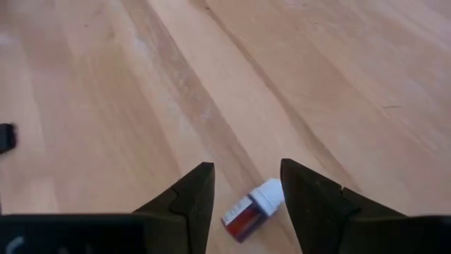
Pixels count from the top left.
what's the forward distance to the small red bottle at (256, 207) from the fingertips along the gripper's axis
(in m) 0.01
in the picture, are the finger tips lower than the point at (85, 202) no
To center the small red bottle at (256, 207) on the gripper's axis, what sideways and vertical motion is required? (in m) 0.01 right, 0.03 down
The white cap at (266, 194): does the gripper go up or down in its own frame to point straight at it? down
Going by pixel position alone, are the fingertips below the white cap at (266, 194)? no
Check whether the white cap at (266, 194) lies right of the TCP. yes
